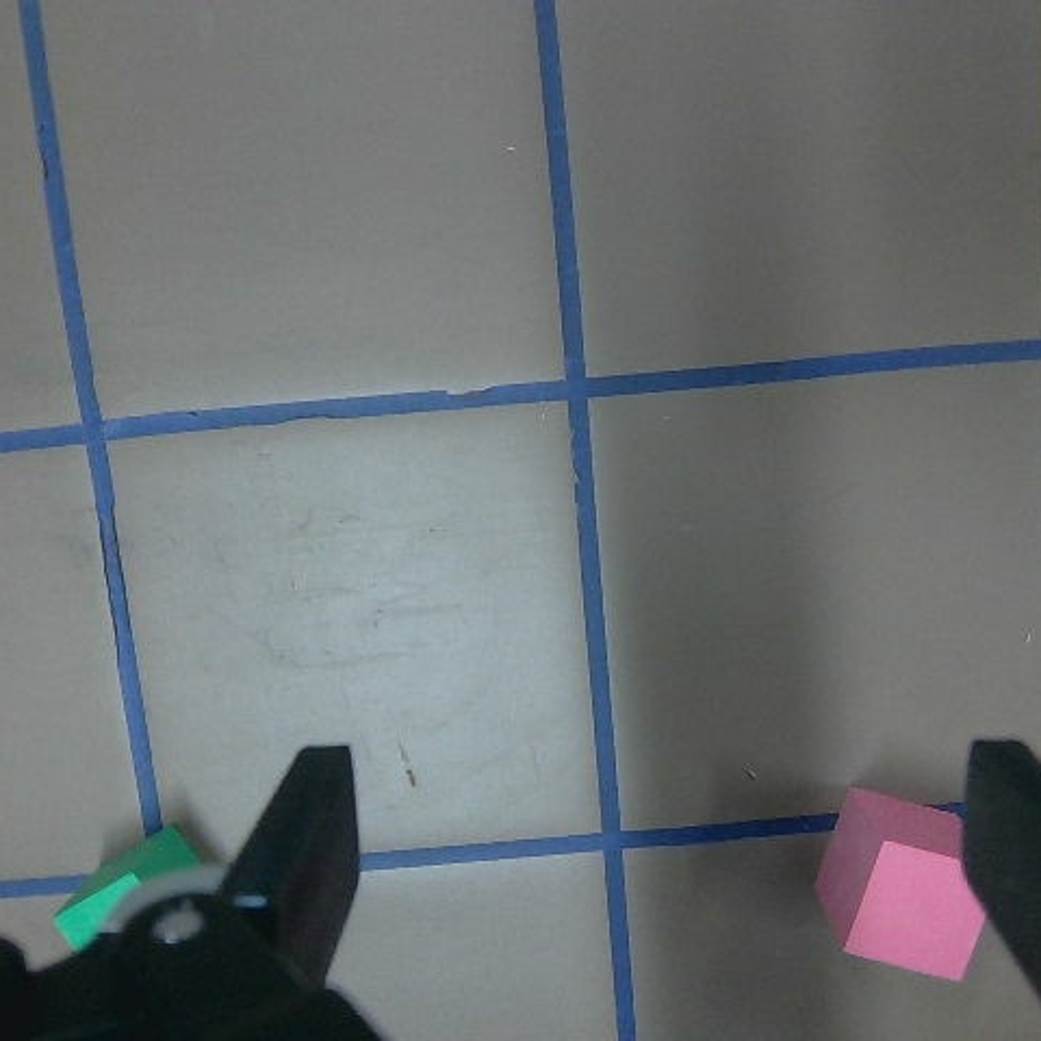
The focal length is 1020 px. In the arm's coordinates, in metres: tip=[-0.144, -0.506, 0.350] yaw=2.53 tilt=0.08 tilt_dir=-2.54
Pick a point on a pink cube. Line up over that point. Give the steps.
Pink cube: at (898, 901)
Where the gripper would land: (606, 499)
Offset right in the image ≈ 0.136 m
Offset up in the image ≈ -0.190 m
Image right, in the arm's axes = (cos(yaw), sin(yaw)) = (cos(2.53), sin(2.53)) = (-0.819, 0.574)
Image up, in the arm's axes = (-sin(yaw), cos(yaw)) = (-0.574, -0.819)
Move = offset right × image right + offset up × image up = 0.136 × (-0.819, 0.574) + (-0.190) × (-0.574, -0.819) = (-0.002, 0.234) m
Goal = tip + move = (-0.144, -0.506) + (-0.002, 0.234) = (-0.146, -0.272) m
Distance to move = √((-0.002)² + 0.234²) = 0.234 m
Lined up to begin with (within 0.02 m)? 0.234 ≥ 0.02, so no
